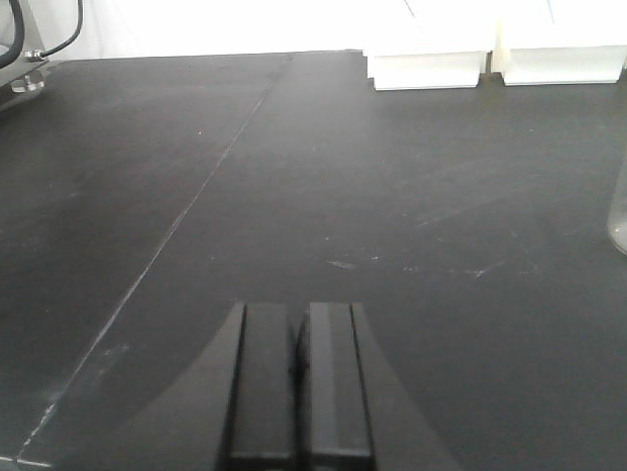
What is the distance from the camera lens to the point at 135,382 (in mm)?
283

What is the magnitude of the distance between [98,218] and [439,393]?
1.073 ft

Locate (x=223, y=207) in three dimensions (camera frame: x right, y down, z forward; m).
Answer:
(-0.080, -0.025, 0.438)

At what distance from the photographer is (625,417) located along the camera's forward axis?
24.2 centimetres

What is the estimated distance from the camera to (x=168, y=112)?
66.0 cm

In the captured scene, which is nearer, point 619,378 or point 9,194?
point 619,378

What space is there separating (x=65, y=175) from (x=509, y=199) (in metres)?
0.438

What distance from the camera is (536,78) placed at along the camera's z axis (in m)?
0.609

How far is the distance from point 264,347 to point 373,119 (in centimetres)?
50.8

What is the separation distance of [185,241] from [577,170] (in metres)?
0.338

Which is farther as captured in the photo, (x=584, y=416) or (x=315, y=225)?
(x=315, y=225)

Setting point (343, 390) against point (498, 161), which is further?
point (498, 161)

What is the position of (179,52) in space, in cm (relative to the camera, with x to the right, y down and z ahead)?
(-24.2, -33.1, 88.2)

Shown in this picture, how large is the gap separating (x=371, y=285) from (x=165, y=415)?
267 millimetres

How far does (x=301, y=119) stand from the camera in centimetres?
59.5

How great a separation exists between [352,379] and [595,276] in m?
0.293

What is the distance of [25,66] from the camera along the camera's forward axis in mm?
781

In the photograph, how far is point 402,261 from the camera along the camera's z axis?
0.354 meters

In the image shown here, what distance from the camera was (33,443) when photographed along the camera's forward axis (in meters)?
0.256

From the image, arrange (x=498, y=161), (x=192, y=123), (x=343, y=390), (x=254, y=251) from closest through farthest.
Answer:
(x=343, y=390) → (x=254, y=251) → (x=498, y=161) → (x=192, y=123)

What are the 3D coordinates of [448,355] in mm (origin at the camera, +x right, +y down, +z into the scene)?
(74, 66, 281)

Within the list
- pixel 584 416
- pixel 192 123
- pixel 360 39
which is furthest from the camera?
pixel 360 39

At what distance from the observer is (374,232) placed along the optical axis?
0.386 metres
